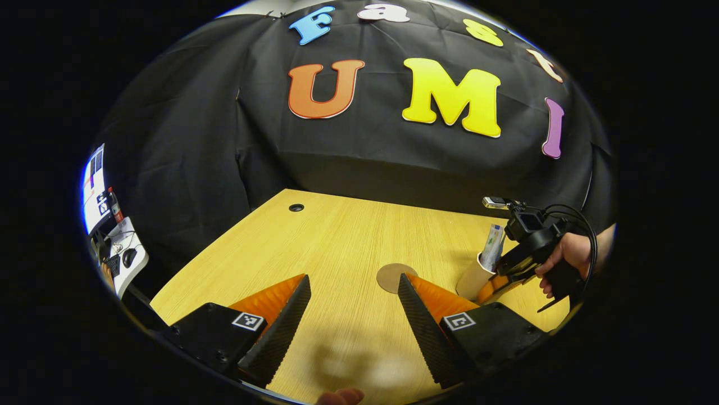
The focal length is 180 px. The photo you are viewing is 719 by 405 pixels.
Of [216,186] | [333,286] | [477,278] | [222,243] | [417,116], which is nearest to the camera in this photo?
[477,278]

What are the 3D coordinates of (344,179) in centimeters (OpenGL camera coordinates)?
(-4.9, 11.7, -61.9)

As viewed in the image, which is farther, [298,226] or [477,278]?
[298,226]

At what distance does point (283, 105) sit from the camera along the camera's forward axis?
522mm

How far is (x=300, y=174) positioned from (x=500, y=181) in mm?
747

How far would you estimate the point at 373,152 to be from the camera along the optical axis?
554mm

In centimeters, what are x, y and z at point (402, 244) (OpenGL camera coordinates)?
(10.8, -10.0, -42.7)

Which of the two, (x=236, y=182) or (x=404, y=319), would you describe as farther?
(x=236, y=182)

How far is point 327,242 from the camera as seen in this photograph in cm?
42.3

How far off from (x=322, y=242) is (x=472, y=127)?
1.971 ft

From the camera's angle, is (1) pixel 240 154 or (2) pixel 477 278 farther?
(1) pixel 240 154

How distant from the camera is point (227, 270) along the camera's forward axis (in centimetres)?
29.4

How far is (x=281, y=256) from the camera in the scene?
0.367m

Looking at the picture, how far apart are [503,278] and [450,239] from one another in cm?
25.0

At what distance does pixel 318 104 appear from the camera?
19.96 inches

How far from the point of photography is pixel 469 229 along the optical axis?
49.0cm

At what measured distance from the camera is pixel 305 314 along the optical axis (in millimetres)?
247

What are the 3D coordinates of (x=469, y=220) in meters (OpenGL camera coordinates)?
(0.386, -0.045, -0.538)

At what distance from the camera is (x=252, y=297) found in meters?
0.091

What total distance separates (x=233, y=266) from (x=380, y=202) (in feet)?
1.637

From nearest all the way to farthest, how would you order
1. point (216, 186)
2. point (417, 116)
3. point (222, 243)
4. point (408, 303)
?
point (408, 303), point (222, 243), point (417, 116), point (216, 186)

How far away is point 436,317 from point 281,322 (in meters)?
0.088

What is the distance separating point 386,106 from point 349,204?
390mm
